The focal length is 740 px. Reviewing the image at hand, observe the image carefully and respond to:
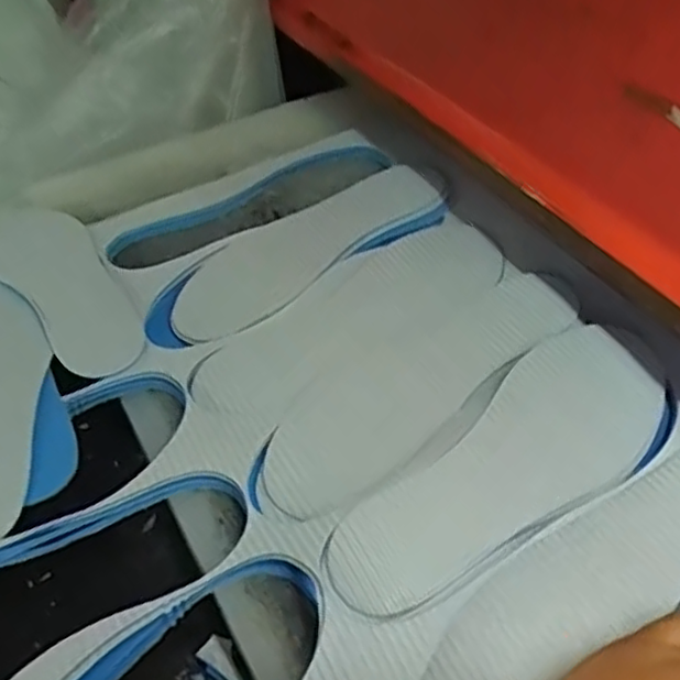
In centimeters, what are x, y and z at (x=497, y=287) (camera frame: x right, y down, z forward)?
(11.9, -3.9, 55.5)

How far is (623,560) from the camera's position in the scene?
1.318 feet

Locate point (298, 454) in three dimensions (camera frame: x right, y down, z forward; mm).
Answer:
(-26, 73, 468)

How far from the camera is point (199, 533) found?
0.445m

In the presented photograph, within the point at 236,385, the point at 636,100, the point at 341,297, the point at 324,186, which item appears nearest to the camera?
the point at 636,100

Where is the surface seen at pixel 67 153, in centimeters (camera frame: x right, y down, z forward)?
(-28.8, -19.7, 77.9)

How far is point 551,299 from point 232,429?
0.836 feet

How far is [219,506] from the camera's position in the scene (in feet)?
1.493

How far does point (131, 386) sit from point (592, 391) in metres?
0.310

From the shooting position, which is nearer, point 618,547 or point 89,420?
point 618,547

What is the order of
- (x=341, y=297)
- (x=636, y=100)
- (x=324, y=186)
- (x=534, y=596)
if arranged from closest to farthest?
(x=534, y=596) → (x=636, y=100) → (x=341, y=297) → (x=324, y=186)

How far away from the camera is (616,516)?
41.7cm

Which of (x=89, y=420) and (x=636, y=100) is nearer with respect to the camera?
(x=636, y=100)

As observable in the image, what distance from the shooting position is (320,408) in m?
0.491

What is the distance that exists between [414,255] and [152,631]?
32.5 cm

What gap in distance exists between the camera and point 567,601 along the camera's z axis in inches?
15.32

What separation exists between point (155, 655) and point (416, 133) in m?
0.511

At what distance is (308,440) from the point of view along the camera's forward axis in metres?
0.476

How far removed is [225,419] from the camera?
471 mm

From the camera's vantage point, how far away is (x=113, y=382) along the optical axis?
1.652 feet

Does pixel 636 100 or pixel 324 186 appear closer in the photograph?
pixel 636 100

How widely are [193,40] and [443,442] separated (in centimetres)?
47.1

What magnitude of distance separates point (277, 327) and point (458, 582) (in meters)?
0.220
